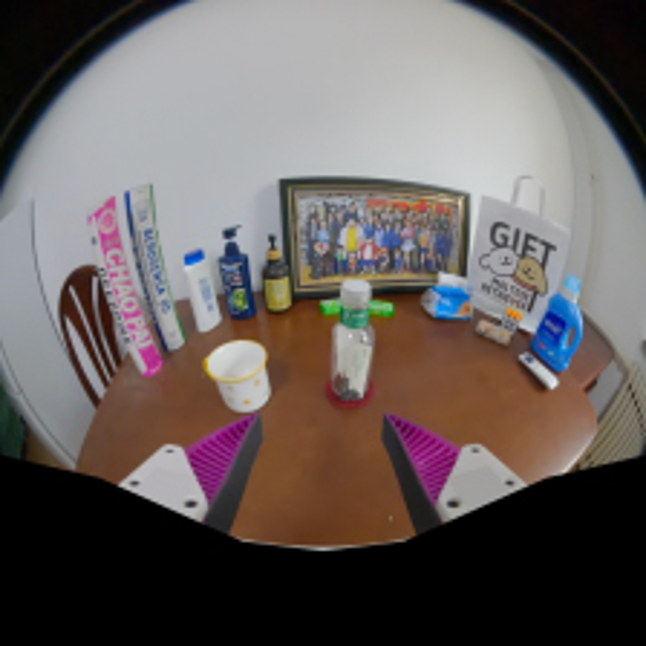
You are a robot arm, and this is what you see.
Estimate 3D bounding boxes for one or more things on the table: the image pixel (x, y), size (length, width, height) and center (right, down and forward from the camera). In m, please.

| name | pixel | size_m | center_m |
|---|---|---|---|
| white cup | [237, 370] | [0.101, 0.091, 0.089] | [-0.141, 0.096, 0.403] |

